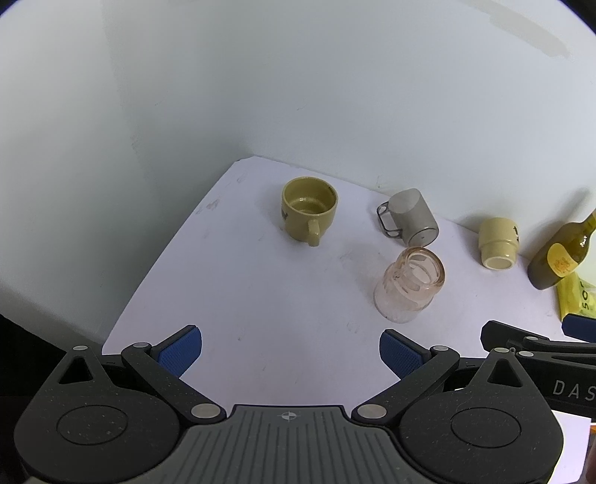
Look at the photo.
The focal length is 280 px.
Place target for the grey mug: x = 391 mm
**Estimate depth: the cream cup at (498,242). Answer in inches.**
16.2 in.

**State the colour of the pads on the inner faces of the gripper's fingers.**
The pads are blue.

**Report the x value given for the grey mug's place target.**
391 mm

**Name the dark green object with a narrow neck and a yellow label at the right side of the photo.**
a bottle

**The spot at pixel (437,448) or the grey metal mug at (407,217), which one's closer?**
The spot at pixel (437,448).

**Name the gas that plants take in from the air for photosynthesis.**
carbon dioxide

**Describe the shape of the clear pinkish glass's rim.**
round

